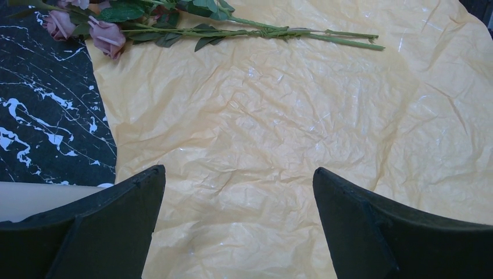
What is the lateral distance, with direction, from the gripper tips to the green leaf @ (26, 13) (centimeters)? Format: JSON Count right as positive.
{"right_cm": -30.0}
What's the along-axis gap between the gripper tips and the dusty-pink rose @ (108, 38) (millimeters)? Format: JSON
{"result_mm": 209}
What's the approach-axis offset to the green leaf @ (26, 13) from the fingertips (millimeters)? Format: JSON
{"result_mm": 280}
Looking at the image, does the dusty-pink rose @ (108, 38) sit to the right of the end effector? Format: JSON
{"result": false}
